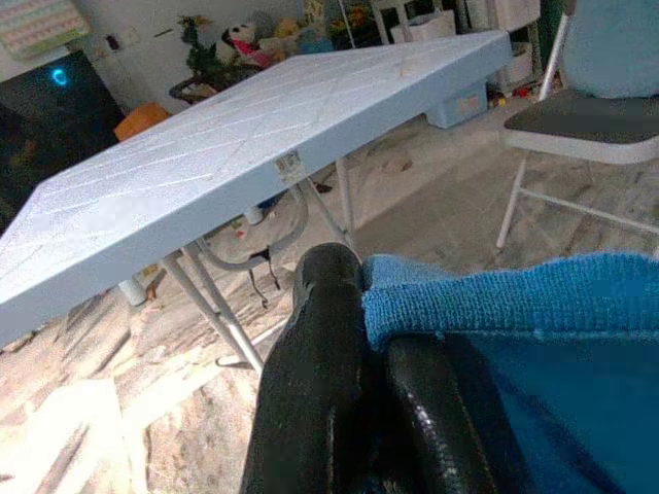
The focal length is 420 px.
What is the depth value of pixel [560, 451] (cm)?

8.7

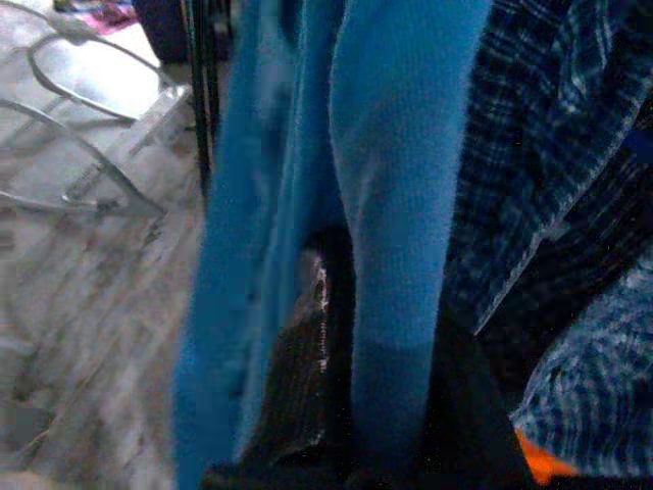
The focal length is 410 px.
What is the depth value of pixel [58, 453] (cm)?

68.8

